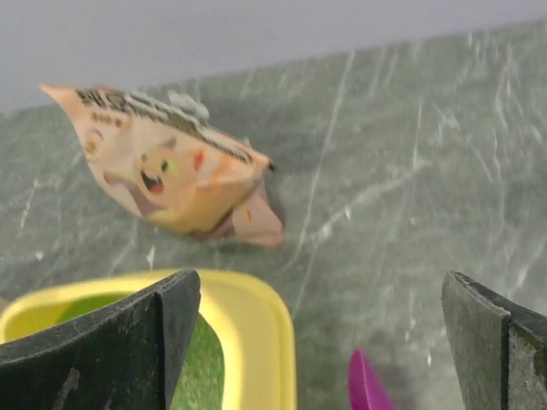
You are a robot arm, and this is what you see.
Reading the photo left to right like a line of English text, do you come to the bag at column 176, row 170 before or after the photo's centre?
Before
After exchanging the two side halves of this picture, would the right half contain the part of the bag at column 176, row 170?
Yes
